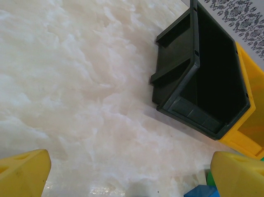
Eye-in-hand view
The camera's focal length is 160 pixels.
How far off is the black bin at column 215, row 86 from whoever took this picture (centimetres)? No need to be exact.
27 centimetres.

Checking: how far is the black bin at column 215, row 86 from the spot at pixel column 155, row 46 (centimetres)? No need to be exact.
12 centimetres.

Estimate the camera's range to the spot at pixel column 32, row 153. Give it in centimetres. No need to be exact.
8 centimetres.

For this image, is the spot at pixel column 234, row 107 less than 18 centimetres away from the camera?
No.

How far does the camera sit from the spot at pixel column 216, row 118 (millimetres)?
225 millimetres.

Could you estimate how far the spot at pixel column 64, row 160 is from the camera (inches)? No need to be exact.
6 inches.

